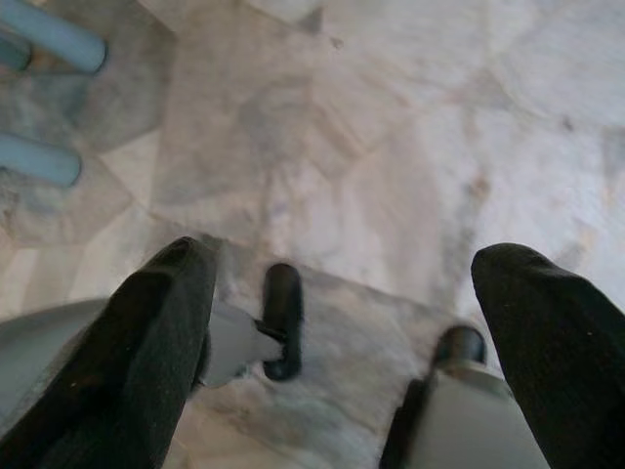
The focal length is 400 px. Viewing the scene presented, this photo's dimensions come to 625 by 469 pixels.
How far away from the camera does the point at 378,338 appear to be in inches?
25.07

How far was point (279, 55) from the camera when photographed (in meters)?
0.736

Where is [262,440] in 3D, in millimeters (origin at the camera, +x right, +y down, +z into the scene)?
(-88, 362, 688)

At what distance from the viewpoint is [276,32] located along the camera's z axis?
0.744 metres

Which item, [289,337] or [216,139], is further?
[216,139]

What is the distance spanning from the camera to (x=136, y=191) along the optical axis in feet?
2.774

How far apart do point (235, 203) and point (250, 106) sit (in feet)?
0.616

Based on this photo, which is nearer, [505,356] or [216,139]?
[505,356]

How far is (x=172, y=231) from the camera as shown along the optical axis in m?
0.790

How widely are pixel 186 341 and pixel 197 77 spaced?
83.9cm

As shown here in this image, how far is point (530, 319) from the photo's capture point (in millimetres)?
76

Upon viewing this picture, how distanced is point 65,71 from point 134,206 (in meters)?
0.410

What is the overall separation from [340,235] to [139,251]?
43.4cm

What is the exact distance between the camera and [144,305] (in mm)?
67

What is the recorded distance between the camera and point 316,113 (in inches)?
27.55

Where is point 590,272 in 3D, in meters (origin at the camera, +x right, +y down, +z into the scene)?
(0.390, 0.057, 0.555)

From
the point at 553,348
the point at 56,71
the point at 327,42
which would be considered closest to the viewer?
the point at 553,348

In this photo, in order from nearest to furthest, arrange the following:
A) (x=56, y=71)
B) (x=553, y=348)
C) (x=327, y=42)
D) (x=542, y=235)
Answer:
(x=553, y=348)
(x=542, y=235)
(x=327, y=42)
(x=56, y=71)

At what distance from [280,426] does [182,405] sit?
66.8 cm

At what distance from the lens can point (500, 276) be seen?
3.46 inches

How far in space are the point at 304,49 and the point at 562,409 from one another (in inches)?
29.40

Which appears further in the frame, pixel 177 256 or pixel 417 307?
pixel 417 307

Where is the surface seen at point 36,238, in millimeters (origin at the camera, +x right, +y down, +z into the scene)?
(-654, 17, 934)
